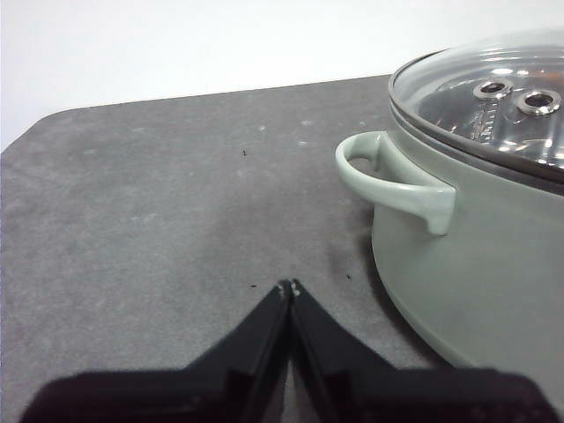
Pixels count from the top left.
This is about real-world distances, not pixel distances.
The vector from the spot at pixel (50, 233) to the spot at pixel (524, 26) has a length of 0.83 m.
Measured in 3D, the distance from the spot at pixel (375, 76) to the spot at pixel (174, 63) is 0.37 m.
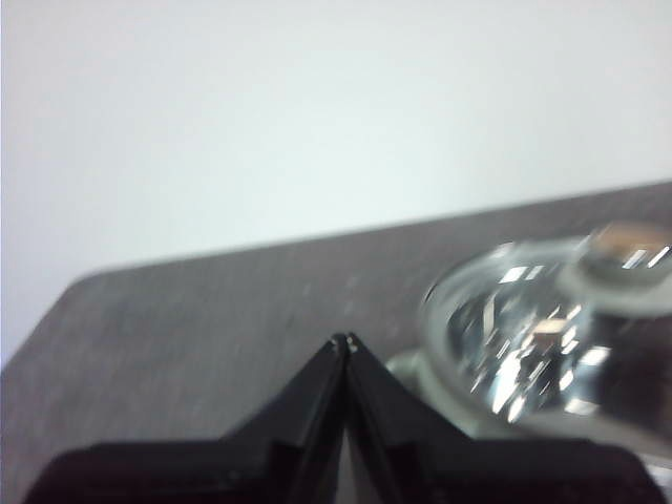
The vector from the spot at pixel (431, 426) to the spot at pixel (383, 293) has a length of 0.57 m.
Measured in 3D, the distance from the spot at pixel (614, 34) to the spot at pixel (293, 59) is 0.53 m.
